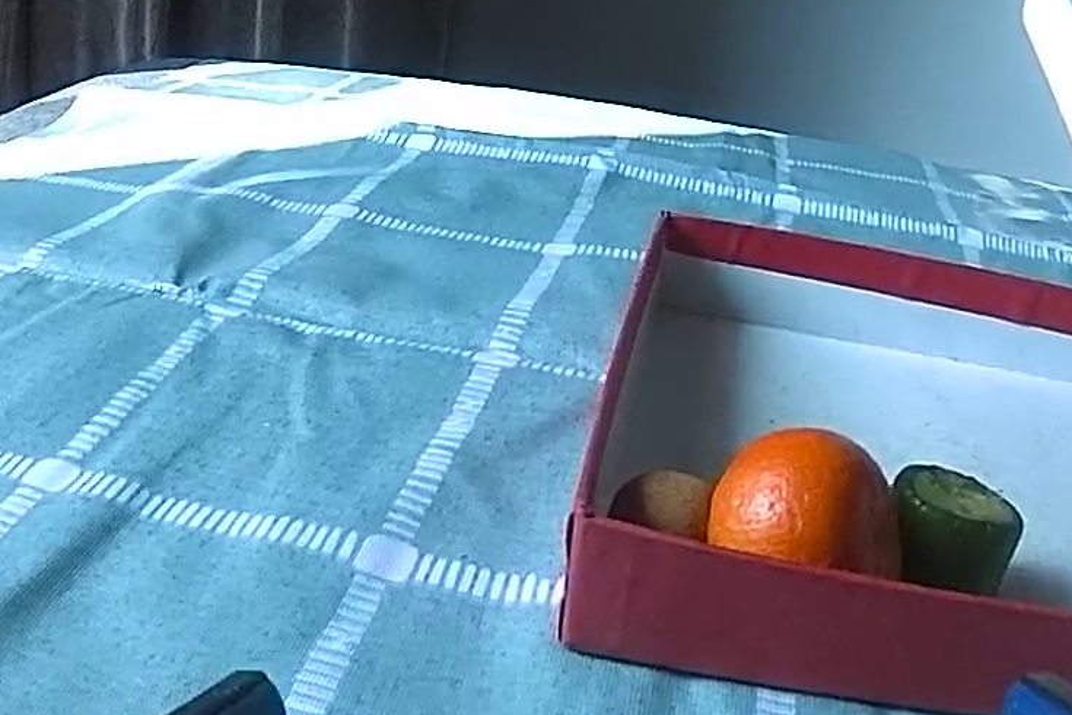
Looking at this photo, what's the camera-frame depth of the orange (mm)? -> 204 mm
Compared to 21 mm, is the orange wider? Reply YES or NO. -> YES
